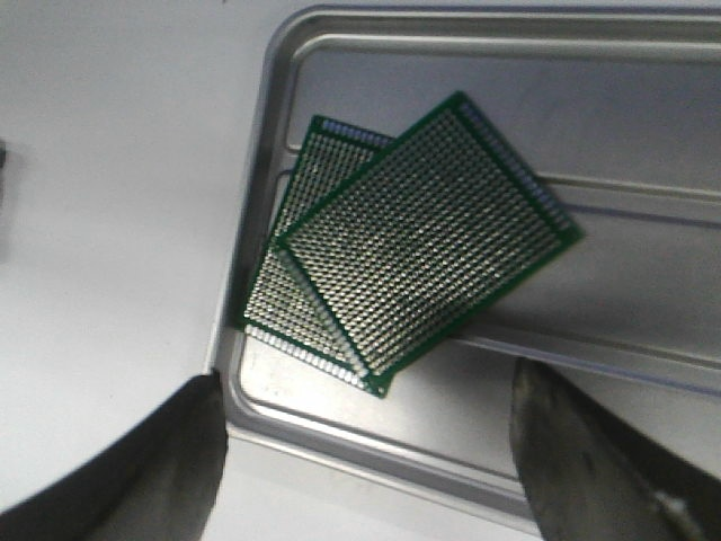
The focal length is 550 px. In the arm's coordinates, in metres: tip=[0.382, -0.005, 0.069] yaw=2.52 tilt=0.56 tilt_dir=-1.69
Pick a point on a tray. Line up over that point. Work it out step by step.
Tray: pixel (604, 96)
Where the gripper would land: (427, 380)
Error right in the picture ≈ 0.056 m
Error up in the picture ≈ 0.083 m
Picture right, in the arm's axes = (cos(yaw), sin(yaw)) = (cos(2.52), sin(2.52)) = (-0.813, 0.582)
Picture up, in the arm's axes = (-sin(yaw), cos(yaw)) = (-0.582, -0.813)
Move = error right * picture right + error up * picture up = 0.056 * (-0.813, 0.582) + 0.083 * (-0.582, -0.813) = (-0.094, -0.035) m
New position = tip + move = (0.382, -0.005) + (-0.094, -0.035) = (0.288, -0.040) m
Distance to move = sqrt((-0.094)^2 + (-0.035)^2) = 0.100 m
Lined up before the move (within 0.02 m)? 0.100 >= 0.02, so no
